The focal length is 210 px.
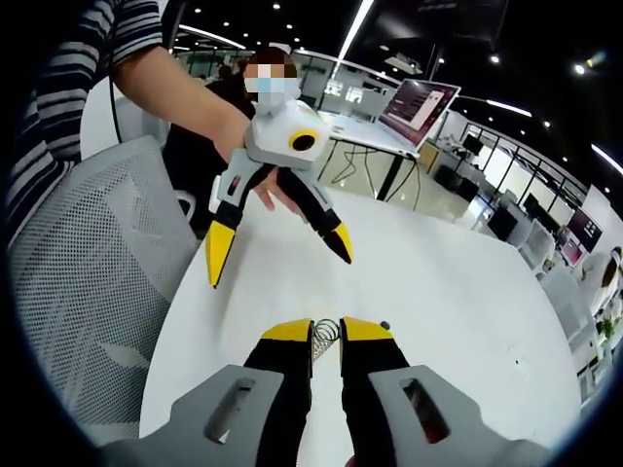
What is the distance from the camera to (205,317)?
0.19 metres

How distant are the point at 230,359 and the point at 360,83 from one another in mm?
5620

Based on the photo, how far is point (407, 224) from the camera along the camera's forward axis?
49.1 cm

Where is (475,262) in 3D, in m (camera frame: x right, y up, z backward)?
(0.432, -0.088, -0.451)

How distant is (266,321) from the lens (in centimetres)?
21.1

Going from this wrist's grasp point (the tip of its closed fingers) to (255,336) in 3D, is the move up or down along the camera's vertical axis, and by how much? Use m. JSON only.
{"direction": "down", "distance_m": 0.052}

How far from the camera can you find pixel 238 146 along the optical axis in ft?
0.68

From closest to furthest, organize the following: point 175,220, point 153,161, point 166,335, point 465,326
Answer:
point 166,335
point 153,161
point 175,220
point 465,326

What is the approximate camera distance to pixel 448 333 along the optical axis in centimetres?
25.1

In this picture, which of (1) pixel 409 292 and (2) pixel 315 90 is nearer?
(1) pixel 409 292

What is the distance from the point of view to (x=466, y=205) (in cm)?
392.6

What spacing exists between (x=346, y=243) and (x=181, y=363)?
230 millimetres

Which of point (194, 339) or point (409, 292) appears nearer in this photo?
point (194, 339)

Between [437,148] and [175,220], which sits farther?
[437,148]

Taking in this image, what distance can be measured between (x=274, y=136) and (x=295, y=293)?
0.18 metres

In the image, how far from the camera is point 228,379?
48mm

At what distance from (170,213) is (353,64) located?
5587 mm

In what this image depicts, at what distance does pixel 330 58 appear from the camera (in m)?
3.81

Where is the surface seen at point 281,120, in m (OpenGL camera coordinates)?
(-0.035, 0.100, -0.166)

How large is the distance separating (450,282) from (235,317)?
39.1 cm

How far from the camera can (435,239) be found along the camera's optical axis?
1.551 feet

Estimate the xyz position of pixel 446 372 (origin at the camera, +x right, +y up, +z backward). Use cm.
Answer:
(17.5, -19.7, -19.5)

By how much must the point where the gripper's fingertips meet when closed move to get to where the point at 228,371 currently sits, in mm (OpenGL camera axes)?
(-35, 14, 72)

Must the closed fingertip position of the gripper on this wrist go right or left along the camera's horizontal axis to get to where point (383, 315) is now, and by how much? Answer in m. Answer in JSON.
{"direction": "right", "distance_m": 0.083}

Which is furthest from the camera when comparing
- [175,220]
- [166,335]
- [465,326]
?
[465,326]

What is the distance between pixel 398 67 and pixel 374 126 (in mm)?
4981

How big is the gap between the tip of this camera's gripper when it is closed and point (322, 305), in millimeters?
129
